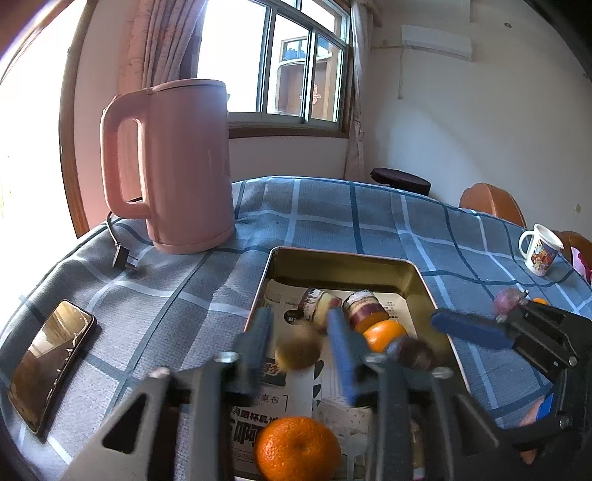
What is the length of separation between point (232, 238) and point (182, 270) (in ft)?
0.324

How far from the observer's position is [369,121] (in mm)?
2232

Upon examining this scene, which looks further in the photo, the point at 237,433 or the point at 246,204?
the point at 246,204

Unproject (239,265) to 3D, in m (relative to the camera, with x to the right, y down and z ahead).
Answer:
(-0.071, 0.012, 0.269)

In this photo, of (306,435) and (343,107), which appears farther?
(343,107)

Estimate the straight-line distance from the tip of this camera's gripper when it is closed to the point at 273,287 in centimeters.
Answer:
10.2

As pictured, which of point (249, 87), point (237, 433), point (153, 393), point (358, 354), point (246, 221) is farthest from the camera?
point (249, 87)

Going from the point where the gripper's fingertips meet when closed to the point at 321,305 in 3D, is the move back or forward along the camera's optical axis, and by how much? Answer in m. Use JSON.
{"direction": "forward", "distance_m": 0.050}

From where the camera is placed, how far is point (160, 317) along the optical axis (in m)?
0.178

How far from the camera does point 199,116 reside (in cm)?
21.7

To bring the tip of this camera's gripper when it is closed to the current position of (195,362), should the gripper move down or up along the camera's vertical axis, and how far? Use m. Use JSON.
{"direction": "down", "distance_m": 0.049}

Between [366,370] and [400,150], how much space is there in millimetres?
2702

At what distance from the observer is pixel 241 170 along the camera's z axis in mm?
1244

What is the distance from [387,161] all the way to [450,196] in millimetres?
836

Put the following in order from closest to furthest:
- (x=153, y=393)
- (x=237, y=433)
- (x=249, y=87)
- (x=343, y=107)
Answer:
(x=153, y=393), (x=237, y=433), (x=249, y=87), (x=343, y=107)

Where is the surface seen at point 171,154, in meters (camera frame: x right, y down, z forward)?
(-0.151, -0.120, 0.221)

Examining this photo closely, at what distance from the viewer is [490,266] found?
0.315m

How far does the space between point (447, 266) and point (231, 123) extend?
4.112 ft

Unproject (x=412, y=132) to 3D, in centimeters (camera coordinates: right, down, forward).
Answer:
(126.2, -135.7, 201.6)

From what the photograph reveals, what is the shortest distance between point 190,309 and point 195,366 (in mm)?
63

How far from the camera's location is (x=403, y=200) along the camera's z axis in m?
0.400

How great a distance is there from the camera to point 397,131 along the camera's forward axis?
2.108m

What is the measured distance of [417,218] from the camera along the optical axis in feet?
1.259

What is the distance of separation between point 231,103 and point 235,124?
0.153 m

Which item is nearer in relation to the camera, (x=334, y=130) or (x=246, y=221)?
(x=246, y=221)

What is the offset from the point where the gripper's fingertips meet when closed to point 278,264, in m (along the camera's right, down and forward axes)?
(-0.019, -0.025, 0.099)

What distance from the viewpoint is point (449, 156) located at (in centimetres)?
188.1
